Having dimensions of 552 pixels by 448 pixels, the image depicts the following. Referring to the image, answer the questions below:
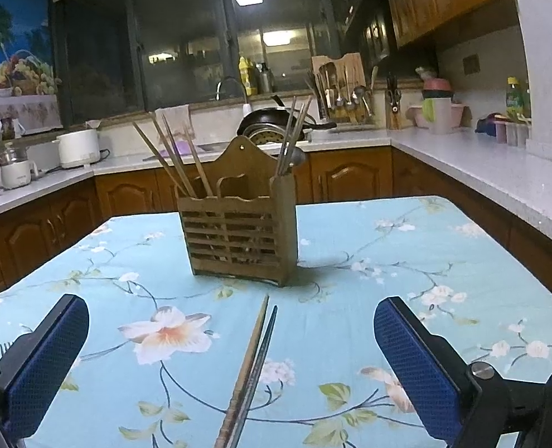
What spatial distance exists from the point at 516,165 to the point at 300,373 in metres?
0.73

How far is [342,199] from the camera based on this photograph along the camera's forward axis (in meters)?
1.44

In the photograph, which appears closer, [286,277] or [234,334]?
[234,334]

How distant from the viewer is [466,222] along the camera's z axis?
1.757 ft

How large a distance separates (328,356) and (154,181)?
4.476ft

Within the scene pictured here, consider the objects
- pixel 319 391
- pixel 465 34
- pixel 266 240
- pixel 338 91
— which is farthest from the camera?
pixel 338 91

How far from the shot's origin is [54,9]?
1781 millimetres

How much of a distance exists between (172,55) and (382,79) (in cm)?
132.0

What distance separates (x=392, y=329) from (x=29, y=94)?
2426 millimetres

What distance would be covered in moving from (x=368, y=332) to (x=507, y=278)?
7.99 inches

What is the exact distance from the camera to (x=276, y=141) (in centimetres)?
150.6

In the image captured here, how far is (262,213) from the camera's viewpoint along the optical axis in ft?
1.33

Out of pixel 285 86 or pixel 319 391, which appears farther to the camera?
pixel 285 86

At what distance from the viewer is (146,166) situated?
145.8 cm

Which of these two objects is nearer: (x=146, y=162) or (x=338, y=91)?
(x=146, y=162)

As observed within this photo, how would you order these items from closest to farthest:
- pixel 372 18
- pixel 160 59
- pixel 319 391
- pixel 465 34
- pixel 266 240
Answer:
pixel 319 391 < pixel 266 240 < pixel 465 34 < pixel 372 18 < pixel 160 59

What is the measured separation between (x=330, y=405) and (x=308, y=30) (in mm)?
2084

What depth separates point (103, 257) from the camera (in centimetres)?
55.8

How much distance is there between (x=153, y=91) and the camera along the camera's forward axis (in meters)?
2.03

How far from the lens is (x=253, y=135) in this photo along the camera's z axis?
1.49 metres

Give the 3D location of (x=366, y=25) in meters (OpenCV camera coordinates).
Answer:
(0.599, -1.193, 1.815)

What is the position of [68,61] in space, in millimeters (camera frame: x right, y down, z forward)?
(-1488, -1187, 1969)

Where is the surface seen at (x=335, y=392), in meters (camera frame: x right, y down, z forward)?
(0.051, 0.134, 0.248)
